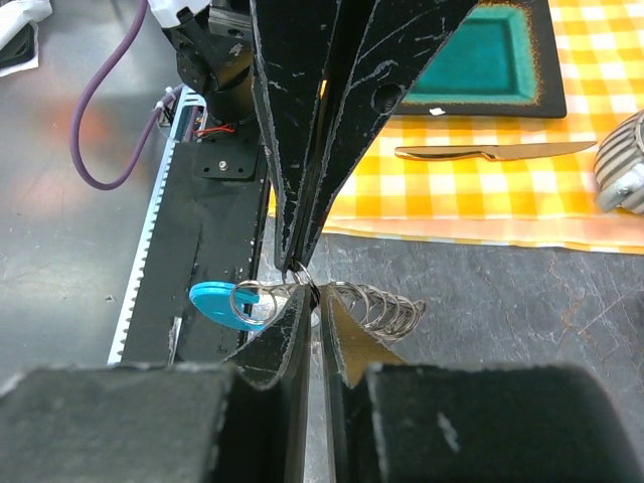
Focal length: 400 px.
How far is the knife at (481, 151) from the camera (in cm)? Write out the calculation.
Physical size ≈ 20.1 cm
Opposite edges: (396, 154), (584, 149)
Size in pixels = sqrt((584 - 396)^2 + (154 - 149)^2) = 188 px
Distance = focal length * physical size / size in pixels = 400 * 20.1 / 188 = 42.8 cm
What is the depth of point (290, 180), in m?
0.12
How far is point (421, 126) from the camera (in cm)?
44.8
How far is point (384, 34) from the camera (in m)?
0.09
